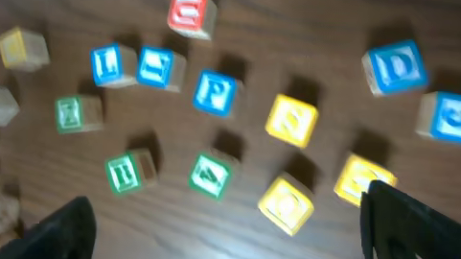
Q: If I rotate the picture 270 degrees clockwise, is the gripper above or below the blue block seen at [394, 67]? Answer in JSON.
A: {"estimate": "below"}
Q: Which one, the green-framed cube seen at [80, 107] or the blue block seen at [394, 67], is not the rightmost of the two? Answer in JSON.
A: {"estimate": "the green-framed cube"}
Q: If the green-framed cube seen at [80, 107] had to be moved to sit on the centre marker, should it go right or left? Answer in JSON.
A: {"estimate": "right"}
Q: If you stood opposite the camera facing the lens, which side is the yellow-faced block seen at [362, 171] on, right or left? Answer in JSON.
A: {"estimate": "left"}
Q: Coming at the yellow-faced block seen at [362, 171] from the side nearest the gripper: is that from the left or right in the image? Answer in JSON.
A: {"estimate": "left"}
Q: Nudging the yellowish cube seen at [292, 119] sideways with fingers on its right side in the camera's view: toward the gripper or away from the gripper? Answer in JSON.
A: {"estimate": "toward the gripper"}
